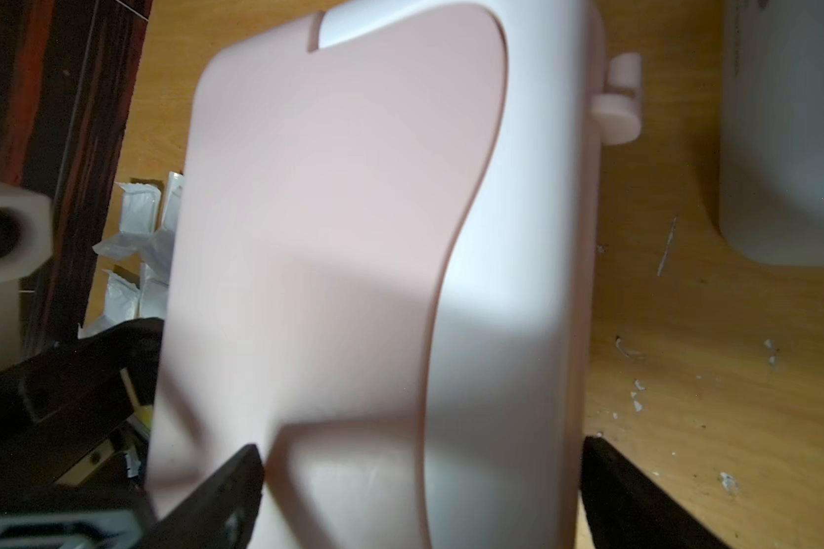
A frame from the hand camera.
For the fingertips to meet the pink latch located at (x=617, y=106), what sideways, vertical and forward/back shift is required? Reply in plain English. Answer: 4.8 cm to the right, 8.5 cm up and 2.6 cm forward, relative to the hand.
